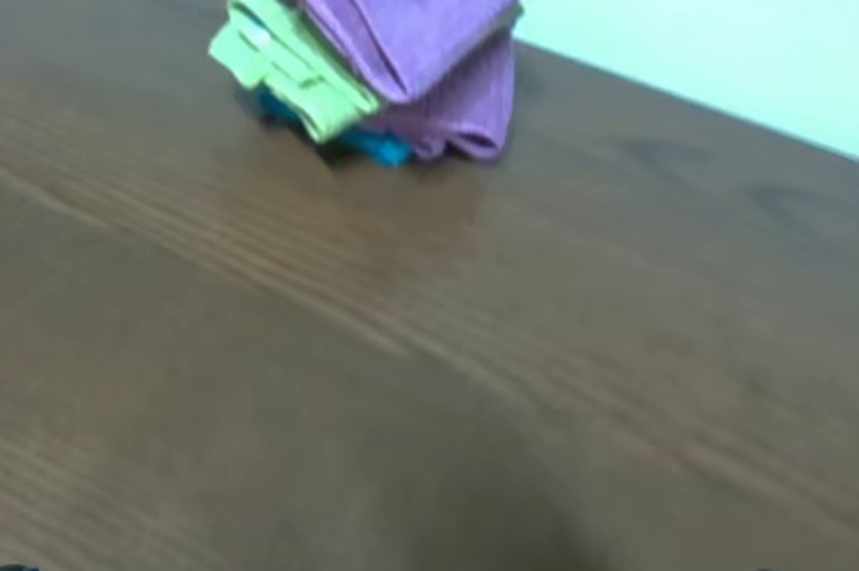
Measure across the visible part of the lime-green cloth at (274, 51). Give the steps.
Real size ≈ 9.0 cm
Edges: (229, 7), (349, 126)
Apparent size = sqrt((349 - 229)^2 + (126 - 7)^2) = 169 px
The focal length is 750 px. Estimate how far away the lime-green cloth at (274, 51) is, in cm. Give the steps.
Distance = focal length * real size / apparent size = 750 * 9.0 / 169 = 39.9 cm
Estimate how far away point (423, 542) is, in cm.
27.9
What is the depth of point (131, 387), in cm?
30.4
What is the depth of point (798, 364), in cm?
37.8
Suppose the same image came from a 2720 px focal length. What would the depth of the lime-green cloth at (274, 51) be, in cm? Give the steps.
Distance = focal length * real size / apparent size = 2720 * 9.0 / 169 = 144.9 cm
